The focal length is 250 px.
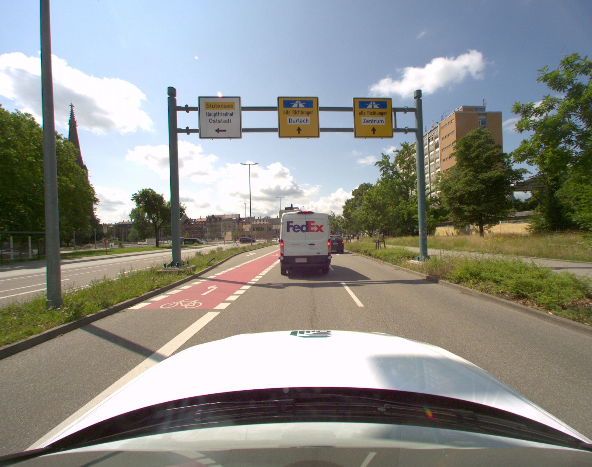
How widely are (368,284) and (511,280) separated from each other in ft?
11.5

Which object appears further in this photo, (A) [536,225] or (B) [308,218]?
(A) [536,225]

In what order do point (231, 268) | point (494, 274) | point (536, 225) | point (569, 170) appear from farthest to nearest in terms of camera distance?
point (536, 225) > point (231, 268) > point (494, 274) > point (569, 170)

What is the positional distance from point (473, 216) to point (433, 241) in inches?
187

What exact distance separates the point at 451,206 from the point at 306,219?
69.9ft

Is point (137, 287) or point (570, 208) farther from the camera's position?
point (570, 208)

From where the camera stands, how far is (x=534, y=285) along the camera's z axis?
194 inches

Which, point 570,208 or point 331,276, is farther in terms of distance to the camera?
point 570,208

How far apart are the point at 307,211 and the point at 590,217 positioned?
13.2 metres

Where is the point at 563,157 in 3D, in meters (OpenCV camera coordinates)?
(4.74, -1.34, 4.21)

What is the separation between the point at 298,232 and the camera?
937 cm

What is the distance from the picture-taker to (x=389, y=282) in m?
7.98

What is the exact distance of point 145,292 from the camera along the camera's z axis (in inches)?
269

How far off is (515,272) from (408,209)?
30.8 meters

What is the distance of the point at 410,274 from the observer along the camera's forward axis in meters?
9.59

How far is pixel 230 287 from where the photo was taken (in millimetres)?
7804

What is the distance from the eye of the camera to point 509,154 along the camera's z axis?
4.71m

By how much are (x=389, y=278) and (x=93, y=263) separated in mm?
25335

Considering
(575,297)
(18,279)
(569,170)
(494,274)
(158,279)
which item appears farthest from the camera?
(18,279)

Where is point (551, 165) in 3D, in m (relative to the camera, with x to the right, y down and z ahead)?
(4.76, -1.26, 4.43)

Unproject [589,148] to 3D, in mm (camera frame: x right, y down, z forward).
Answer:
(5099, -1461, 4112)

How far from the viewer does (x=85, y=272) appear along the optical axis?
1505 cm

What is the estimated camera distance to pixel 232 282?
862 cm
